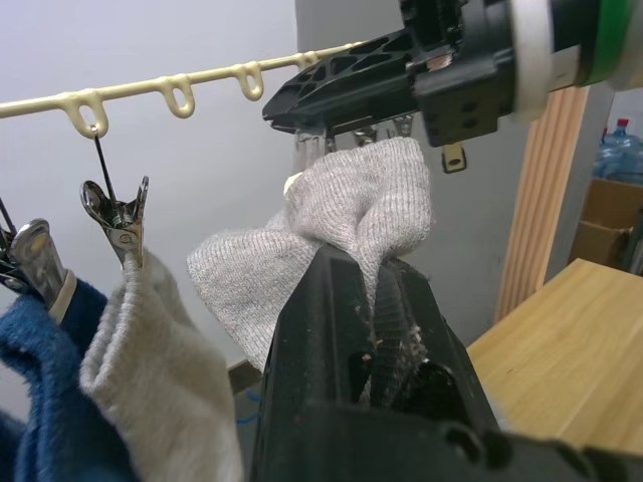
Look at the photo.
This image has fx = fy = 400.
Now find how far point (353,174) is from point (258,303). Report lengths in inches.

1.7 in

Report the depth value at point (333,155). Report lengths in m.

0.119 m

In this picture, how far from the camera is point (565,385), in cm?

33.9 cm

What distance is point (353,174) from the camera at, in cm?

11.1 cm

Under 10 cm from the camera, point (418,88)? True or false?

false

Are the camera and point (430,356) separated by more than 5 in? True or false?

false

